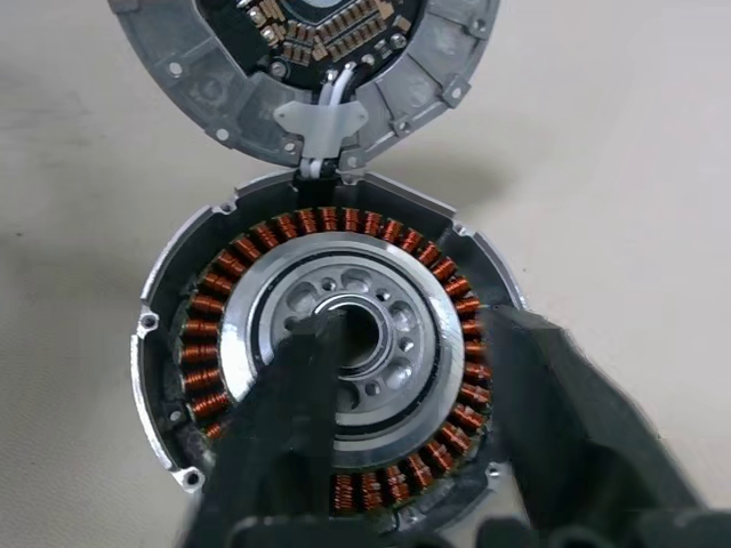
The camera sees pixel <343, 328> at a depth of 10.0 centimetres.
Of the two, pixel <155, 188> and pixel <176, 29>, the one nearest the camera is pixel <176, 29>.
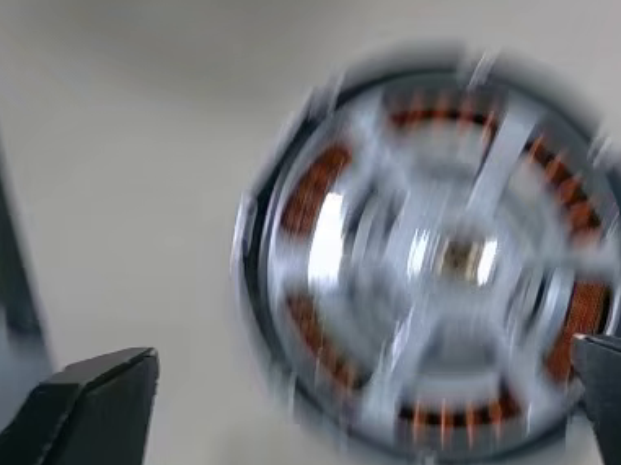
The camera sees pixel <473, 446> at a depth of 13.2 centimetres.
Of the two, pixel <391, 431> and pixel <33, 265>, the one nearest the camera is pixel <391, 431>.
